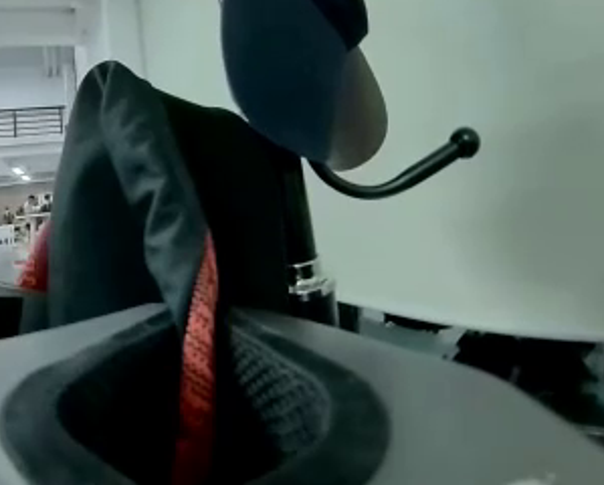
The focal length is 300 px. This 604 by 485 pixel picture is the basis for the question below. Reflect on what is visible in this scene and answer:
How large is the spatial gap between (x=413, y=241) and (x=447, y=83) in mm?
265

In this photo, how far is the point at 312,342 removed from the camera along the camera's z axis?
0.300ft

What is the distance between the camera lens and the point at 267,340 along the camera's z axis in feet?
0.303

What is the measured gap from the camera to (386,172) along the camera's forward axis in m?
0.561

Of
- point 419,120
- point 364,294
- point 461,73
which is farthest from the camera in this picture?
point 364,294

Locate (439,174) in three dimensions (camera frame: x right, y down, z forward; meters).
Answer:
(0.225, -0.098, 0.496)

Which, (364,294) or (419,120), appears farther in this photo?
(364,294)

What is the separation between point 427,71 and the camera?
450 millimetres

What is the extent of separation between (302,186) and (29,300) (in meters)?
0.171

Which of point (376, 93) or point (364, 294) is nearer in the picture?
point (376, 93)

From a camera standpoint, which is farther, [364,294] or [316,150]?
[364,294]

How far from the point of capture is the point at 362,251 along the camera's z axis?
64.7 centimetres

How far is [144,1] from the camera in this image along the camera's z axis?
3.931 feet

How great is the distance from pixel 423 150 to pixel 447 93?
3.85 inches

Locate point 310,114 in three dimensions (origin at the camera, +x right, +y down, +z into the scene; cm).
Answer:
(0.7, -6.9, 16.1)

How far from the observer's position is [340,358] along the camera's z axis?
84 millimetres

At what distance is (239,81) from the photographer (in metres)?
0.129

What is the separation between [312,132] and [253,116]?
0.041 metres

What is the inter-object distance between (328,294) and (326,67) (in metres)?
0.147

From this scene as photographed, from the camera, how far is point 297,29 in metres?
0.133

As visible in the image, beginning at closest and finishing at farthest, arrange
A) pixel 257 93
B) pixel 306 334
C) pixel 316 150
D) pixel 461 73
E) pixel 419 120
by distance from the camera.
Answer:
pixel 306 334 < pixel 257 93 < pixel 316 150 < pixel 461 73 < pixel 419 120

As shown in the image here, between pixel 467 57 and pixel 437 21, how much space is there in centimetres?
7.7

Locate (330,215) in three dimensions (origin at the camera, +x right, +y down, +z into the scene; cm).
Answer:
(6.2, -5.8, 68.6)
